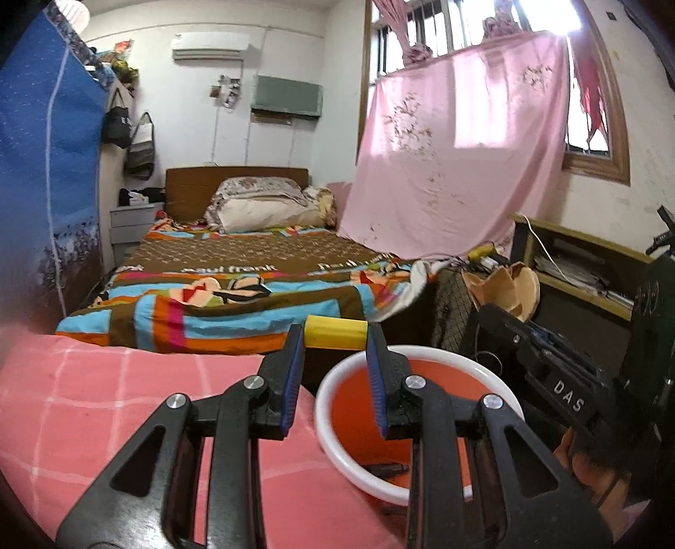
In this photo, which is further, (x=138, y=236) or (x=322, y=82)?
(x=322, y=82)

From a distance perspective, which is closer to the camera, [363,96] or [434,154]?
[434,154]

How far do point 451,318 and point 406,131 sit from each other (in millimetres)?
1153

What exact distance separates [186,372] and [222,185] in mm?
1999

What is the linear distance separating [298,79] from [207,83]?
0.971m

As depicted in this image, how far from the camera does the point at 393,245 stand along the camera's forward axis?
1452 mm

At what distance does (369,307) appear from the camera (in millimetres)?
710

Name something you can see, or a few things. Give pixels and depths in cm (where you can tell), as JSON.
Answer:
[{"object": "small yellow cylinder", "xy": [336, 331], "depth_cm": 11.0}, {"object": "dark scrap", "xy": [386, 468], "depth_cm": 39.5}, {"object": "wooden shelf", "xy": [582, 261]}, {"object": "pink checked tablecloth", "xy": [106, 417]}, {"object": "cardboard", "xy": [512, 289], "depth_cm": 14.7}, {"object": "pink hanging sheet", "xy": [455, 168], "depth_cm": 108.4}]

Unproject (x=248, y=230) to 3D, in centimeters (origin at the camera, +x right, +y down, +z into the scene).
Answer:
(-61.8, -28.7, 181.8)

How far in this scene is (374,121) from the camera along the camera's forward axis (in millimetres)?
1587

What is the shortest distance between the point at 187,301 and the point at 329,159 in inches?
79.55

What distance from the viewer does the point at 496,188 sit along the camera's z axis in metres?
0.893

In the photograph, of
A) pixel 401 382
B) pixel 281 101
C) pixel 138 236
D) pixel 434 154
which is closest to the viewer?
pixel 401 382

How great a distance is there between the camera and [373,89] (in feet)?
5.221

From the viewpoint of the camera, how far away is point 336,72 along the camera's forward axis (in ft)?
6.483

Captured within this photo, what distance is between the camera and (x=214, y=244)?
1422mm

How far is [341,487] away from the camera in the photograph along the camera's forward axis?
0.566ft

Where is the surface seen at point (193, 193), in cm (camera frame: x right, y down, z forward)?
(-126.1, -68.8, 203.9)
